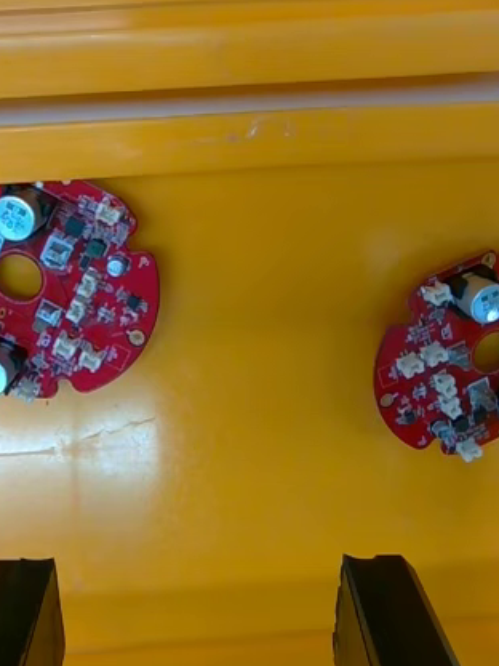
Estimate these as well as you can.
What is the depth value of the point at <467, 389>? 27.5 cm.
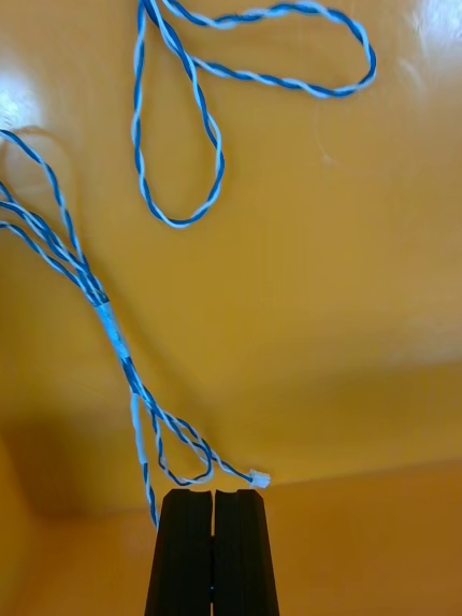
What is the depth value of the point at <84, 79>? 11.8 cm.
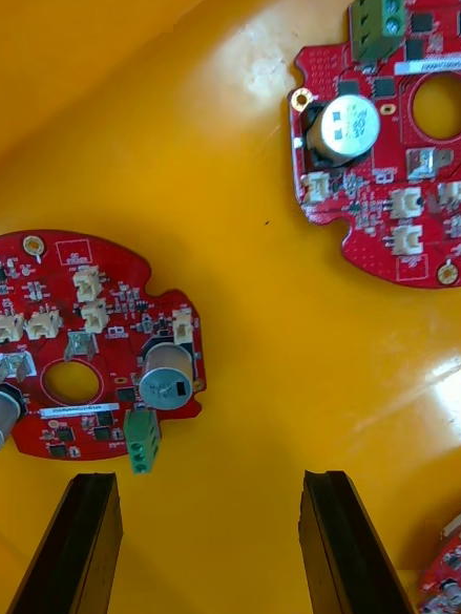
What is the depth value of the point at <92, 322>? 12.4 cm.
